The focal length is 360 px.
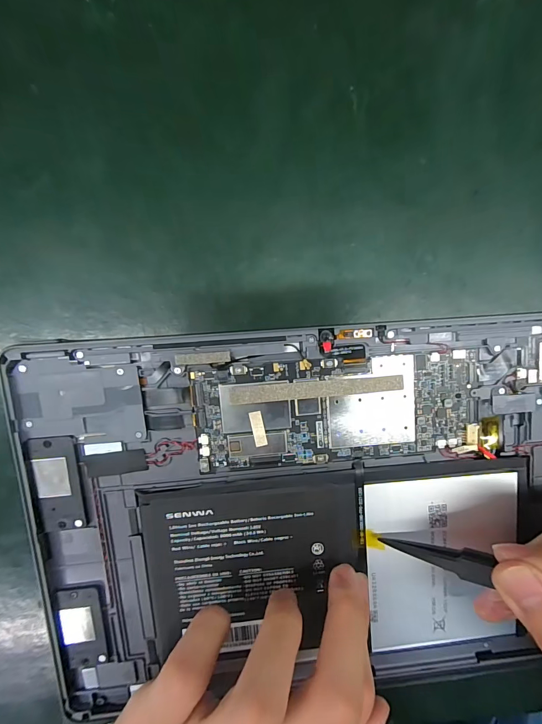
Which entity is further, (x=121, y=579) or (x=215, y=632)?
(x=121, y=579)

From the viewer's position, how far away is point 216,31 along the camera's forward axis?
0.554ft

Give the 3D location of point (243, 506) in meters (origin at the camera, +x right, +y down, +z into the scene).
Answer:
(-0.011, 0.065, 0.154)

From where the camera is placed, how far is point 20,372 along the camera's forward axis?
6.08 inches

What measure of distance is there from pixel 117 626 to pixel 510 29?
312 mm

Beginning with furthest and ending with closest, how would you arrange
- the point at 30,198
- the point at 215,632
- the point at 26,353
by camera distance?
the point at 30,198 → the point at 26,353 → the point at 215,632

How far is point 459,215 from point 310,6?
0.10 metres

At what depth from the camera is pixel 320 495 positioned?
0.508ft

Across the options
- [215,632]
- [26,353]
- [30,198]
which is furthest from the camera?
[30,198]

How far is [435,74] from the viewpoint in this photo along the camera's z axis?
16.6 centimetres

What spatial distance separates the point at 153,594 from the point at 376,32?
258 mm

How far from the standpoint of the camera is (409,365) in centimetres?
15.2

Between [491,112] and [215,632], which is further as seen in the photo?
[491,112]

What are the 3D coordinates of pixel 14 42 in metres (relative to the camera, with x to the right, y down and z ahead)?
(-0.097, -0.120, 0.169)

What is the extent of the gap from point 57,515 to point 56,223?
123 millimetres

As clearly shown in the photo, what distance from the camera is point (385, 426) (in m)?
0.15

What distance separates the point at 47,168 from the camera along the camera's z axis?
17.2cm

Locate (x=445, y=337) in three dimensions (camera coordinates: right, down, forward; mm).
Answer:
(78, -9, 154)

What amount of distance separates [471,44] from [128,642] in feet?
0.99

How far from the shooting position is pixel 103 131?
171mm

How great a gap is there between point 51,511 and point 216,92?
0.19 meters

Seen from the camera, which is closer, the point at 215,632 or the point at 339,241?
the point at 215,632

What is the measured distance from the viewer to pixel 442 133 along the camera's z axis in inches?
6.56
